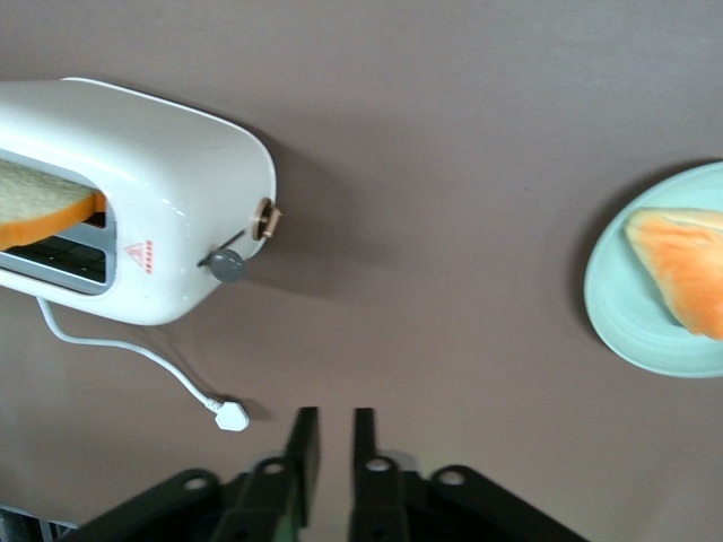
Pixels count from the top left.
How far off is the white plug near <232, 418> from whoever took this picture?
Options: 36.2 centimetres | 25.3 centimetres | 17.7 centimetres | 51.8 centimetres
51.8 centimetres

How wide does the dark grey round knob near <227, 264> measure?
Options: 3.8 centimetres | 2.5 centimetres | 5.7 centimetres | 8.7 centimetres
2.5 centimetres

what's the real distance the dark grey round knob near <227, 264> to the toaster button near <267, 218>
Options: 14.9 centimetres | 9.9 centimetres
9.9 centimetres

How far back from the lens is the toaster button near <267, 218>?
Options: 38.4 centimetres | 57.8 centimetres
38.4 centimetres

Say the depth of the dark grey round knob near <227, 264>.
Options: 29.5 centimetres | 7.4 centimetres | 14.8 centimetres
29.5 centimetres

